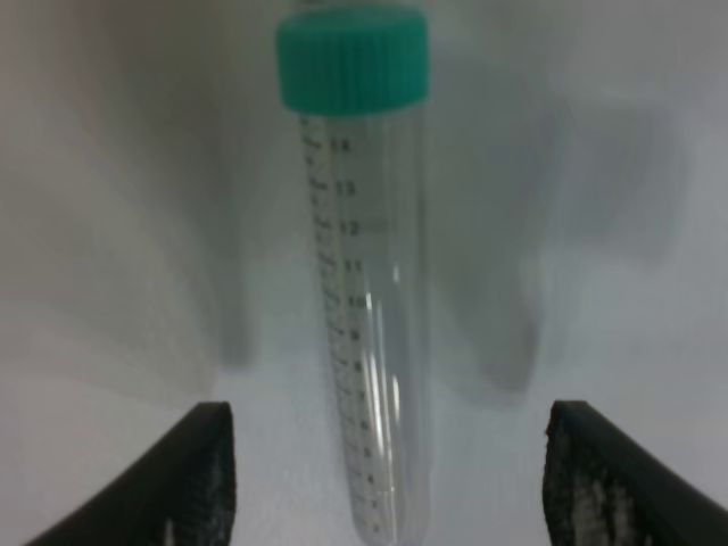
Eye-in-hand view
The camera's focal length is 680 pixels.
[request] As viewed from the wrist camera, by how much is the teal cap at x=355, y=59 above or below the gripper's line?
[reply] Up 6.5 cm
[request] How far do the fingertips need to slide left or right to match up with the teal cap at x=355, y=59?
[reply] Left 0.6 cm
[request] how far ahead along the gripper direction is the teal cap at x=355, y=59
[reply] 0.6 cm
